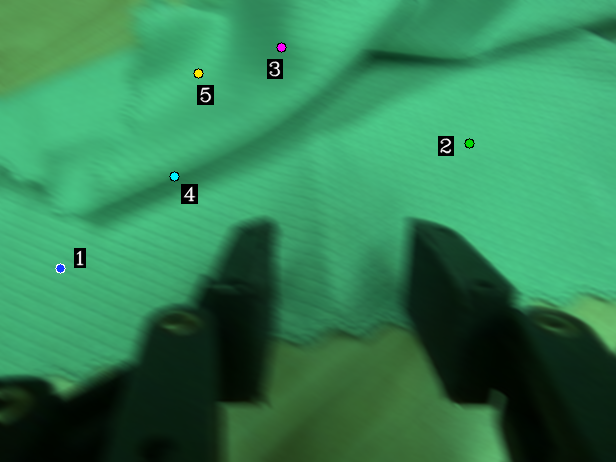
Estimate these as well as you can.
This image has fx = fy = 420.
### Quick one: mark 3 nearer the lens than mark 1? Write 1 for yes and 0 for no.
0

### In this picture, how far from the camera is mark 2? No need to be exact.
approximately 134 mm

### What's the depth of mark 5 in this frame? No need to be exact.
approximately 147 mm

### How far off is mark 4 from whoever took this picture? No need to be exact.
approximately 127 mm

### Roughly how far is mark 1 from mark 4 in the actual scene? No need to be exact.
approximately 41 mm

